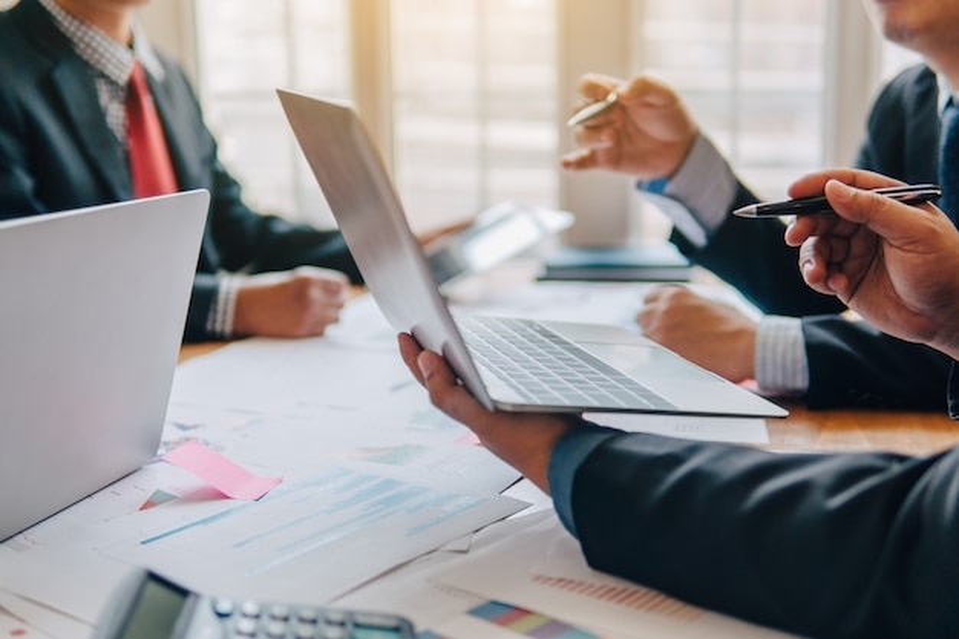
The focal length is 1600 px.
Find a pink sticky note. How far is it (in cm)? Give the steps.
Location: (221, 471)
Opposite edges: (170, 451), (267, 492)
Size in the image = √((267 − 170)² + (492 − 451)²) = 105 px
Physical size ≈ 6.4 cm
Distance = focal length × physical size ÷ size in the image = 1600 × 6.4 ÷ 105 = 97.5 cm
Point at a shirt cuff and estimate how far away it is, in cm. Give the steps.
Location: (570, 466)
Opposite edges: (556, 514), (589, 422)
Size in the image = √((589 − 556)² + (514 − 422)²) = 98 px
Physical size ≈ 5.2 cm
Distance = focal length × physical size ÷ size in the image = 1600 × 5.2 ÷ 98 = 84.9 cm
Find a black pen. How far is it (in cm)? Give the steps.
Location: (824, 207)
Opposite edges: (733, 213), (941, 190)
Size in the image = √((941 − 733)² + (213 − 190)²) = 209 px
Physical size ≈ 13.0 cm
Distance = focal length × physical size ÷ size in the image = 1600 × 13.0 ÷ 209 = 99.5 cm
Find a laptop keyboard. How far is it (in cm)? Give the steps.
Location: (550, 367)
Opposite edges: (457, 325), (673, 408)
Size in the image = √((673 − 457)² + (408 − 325)²) = 231 px
Physical size ≈ 14.0 cm
Distance = focal length × physical size ÷ size in the image = 1600 × 14.0 ÷ 231 = 97.0 cm
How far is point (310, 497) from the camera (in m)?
0.933
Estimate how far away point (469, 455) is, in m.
1.010
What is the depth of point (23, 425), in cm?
87.0
